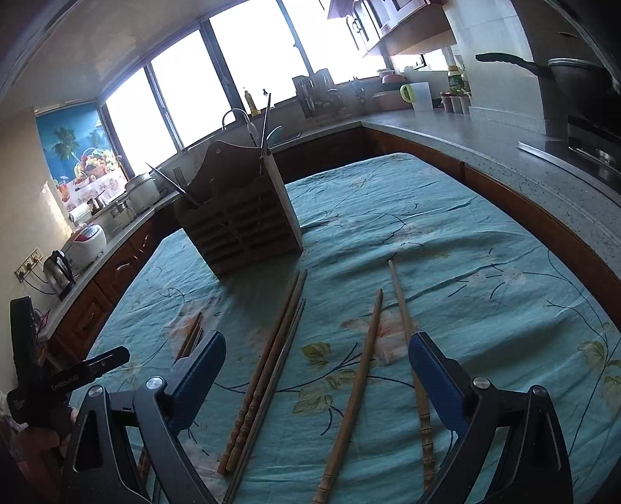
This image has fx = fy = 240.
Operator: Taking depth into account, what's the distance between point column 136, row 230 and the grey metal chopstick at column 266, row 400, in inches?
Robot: 57.6 in
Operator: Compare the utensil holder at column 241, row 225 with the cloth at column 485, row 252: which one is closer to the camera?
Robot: The cloth
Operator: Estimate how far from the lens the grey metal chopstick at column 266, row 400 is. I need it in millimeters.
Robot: 166 mm
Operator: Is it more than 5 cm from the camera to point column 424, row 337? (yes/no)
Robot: Yes
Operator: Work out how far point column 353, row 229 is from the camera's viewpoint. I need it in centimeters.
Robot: 32.3 cm
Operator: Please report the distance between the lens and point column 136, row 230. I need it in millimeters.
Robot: 1137 mm
